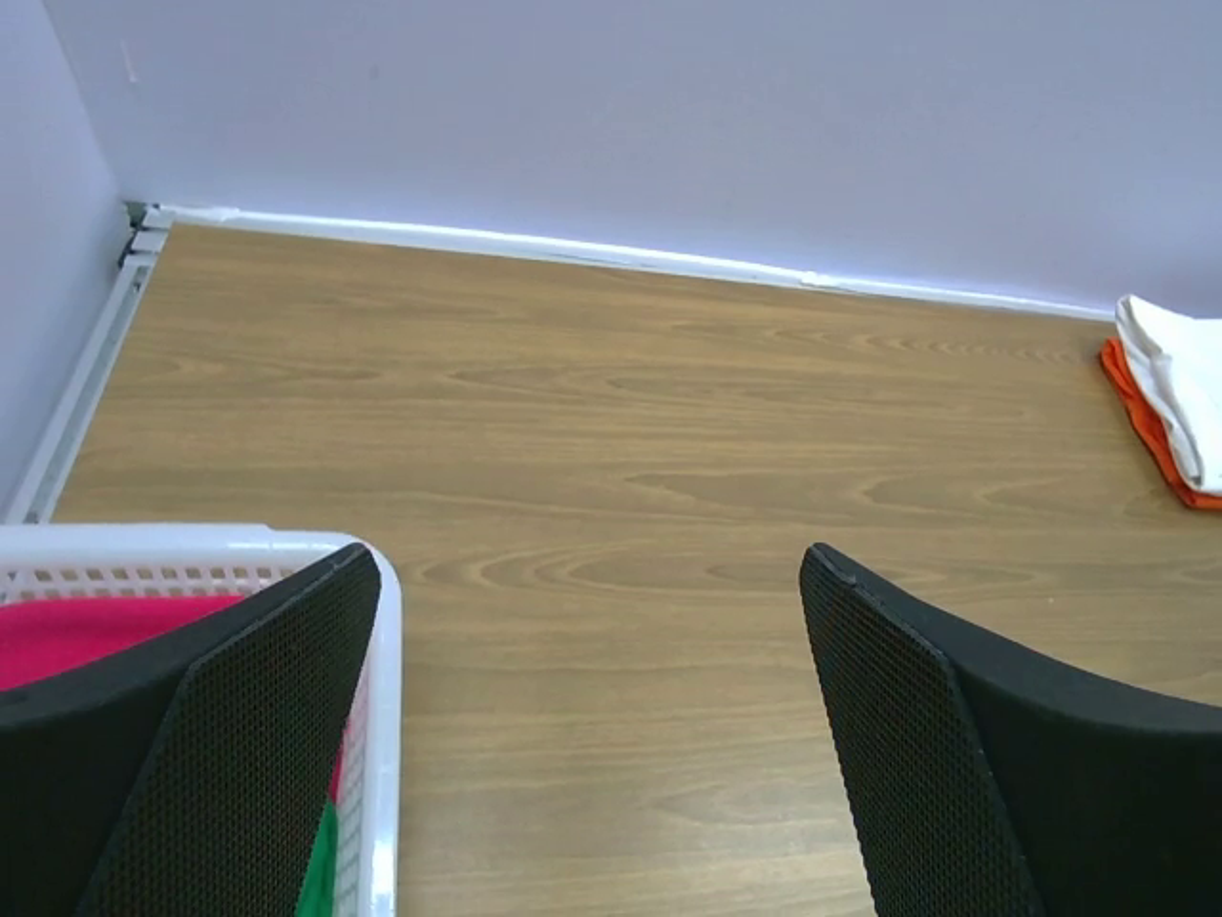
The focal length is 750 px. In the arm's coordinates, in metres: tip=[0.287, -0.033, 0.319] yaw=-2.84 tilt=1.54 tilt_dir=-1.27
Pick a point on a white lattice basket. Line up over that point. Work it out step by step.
White lattice basket: at (48, 562)
Going straight down, the gripper lands at: (484, 861)
Gap right in the image ~ -0.212 m
Gap up in the image ~ 0.094 m
Image right, in the arm's axes = (cos(yaw), sin(yaw)) = (cos(-2.84), sin(-2.84)) = (-0.955, -0.297)
Image up, in the arm's axes = (-sin(yaw), cos(yaw)) = (0.297, -0.955)
Move = gap right * image right + gap up * image up = -0.212 * (-0.955, -0.297) + 0.094 * (0.297, -0.955) = (0.230, -0.027) m
New position = tip + move = (0.287, -0.033) + (0.230, -0.027) = (0.517, -0.060) m
Length of the move = sqrt(0.230**2 + (-0.027)**2) = 0.232 m
Lined up to begin with (within 0.02 m)? 0.232 >= 0.02, so no
